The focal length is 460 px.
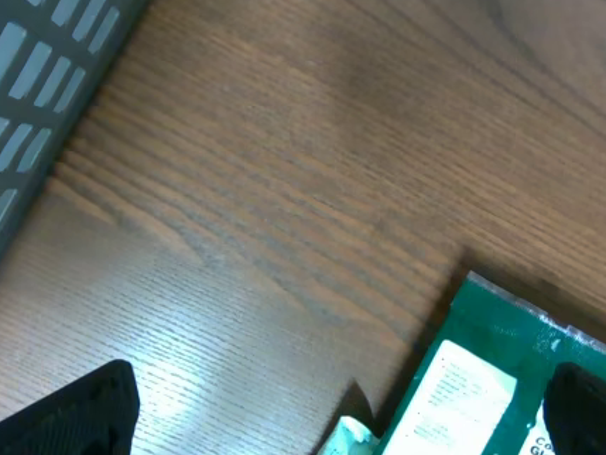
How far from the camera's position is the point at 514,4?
30.3 centimetres

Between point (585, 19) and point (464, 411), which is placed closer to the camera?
point (464, 411)

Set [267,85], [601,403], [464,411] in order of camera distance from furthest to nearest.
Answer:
[267,85]
[464,411]
[601,403]

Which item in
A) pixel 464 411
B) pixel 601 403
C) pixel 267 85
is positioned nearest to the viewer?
pixel 601 403

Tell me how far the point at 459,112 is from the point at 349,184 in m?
0.091

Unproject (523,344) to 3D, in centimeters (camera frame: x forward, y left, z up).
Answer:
(27.3, -13.6, -7.2)

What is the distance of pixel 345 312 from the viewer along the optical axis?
310 millimetres

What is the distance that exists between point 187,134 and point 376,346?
0.189 m

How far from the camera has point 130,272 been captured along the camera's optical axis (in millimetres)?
306

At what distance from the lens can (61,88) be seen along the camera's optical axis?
9.43 inches

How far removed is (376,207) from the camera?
1.007ft

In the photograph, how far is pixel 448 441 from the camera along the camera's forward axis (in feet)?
0.891

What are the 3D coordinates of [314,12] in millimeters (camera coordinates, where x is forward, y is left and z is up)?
(301, -8, 142)

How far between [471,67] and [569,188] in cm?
11.0

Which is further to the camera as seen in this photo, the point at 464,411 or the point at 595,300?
the point at 595,300

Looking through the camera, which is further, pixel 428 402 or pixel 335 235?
pixel 335 235

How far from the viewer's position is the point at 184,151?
304 mm

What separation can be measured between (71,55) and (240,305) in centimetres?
17.2

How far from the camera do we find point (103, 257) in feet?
1.003

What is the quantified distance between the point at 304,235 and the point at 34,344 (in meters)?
0.187

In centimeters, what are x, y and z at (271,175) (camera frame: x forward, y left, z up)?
(30.5, 2.0, 3.4)

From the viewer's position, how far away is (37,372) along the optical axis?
1.011 ft

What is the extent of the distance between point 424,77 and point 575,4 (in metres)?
0.121
